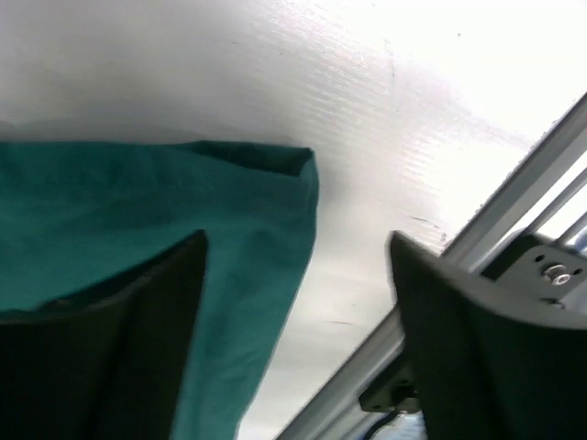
depth of the surface at (222, 391) 248 mm.
Which sits in front relative to the camera, the surface at (382, 87) or the surface at (162, 262)? The surface at (162, 262).
Could you work out the distance between the surface at (366, 200) and the surface at (382, 87)? 54 mm.
the depth at the surface at (564, 266)? 223 mm.
Please report the distance between the lens and the surface at (89, 242). 163 mm.
does the surface at (100, 16) exceed 300 mm in distance from the camera No.
What's the camera depth reading for the surface at (366, 200)? 178 mm.
how far is the surface at (162, 262) from the surface at (100, 16) in real life 83 mm.
